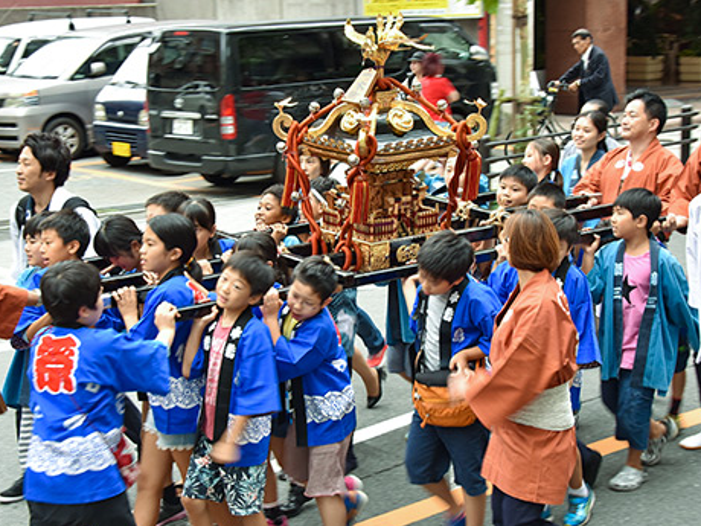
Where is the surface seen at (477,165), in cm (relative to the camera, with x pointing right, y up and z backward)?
(64, 49, -510)

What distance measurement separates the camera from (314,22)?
12.4 m

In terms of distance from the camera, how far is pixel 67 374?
3.40 meters

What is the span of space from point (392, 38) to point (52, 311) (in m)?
2.10

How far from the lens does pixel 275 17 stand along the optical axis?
20427 mm

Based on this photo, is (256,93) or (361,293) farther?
(256,93)

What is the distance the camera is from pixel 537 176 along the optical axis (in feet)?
19.7

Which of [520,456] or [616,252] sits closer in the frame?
[520,456]

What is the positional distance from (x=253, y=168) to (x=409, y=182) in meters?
7.21

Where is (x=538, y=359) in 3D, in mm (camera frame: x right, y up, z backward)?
(648, -331, -3485)

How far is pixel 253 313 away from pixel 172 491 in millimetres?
1279

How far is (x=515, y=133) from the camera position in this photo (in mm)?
11475

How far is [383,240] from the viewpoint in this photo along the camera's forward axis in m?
4.75

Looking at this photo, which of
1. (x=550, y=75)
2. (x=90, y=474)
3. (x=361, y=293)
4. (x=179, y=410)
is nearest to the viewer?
(x=90, y=474)

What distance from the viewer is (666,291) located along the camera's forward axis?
4.82 metres

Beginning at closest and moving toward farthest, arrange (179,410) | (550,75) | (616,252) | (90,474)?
(90,474) → (179,410) → (616,252) → (550,75)

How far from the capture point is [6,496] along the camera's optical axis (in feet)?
16.3

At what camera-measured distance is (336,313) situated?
5.12 m

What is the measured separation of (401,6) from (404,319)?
44.0ft

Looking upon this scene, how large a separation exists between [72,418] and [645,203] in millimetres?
2796

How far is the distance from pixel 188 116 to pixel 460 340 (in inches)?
336

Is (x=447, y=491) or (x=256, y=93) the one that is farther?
(x=256, y=93)

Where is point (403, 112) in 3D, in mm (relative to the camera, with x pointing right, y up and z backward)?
(245, 703, -4729)
